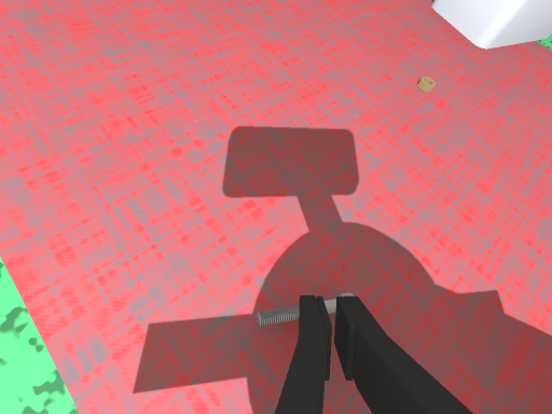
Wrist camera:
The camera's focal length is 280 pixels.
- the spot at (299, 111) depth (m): 0.164
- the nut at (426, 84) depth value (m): 0.194
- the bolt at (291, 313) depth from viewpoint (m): 0.102
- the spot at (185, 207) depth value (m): 0.121
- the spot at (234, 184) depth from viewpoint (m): 0.131
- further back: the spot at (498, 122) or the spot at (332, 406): spot at (498, 122)
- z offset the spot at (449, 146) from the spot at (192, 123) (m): 0.030
